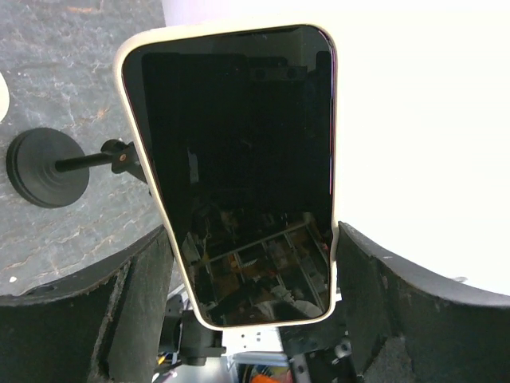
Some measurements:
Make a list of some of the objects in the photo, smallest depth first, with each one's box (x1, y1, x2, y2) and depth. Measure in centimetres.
white round object: [0, 73, 10, 122]; 29.3 cm
black round base stand: [6, 128, 89, 208]; 40.2 cm
white round object: [163, 0, 510, 295]; 70.4 cm

